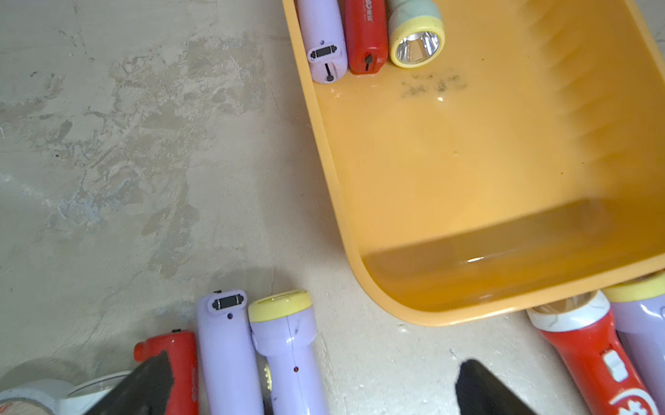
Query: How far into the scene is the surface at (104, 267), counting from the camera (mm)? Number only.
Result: 242
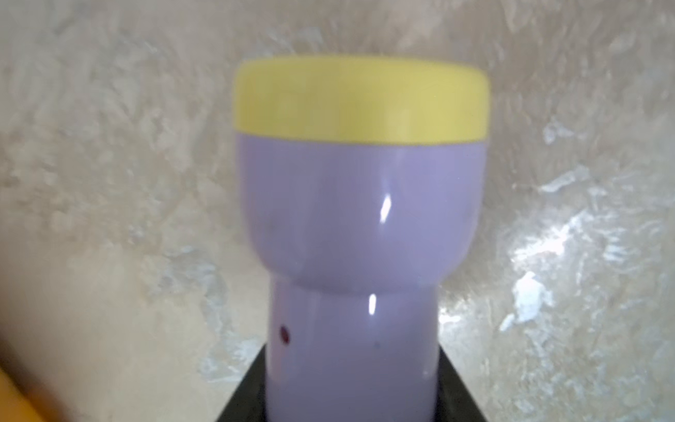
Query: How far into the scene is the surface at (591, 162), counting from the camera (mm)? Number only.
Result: 104
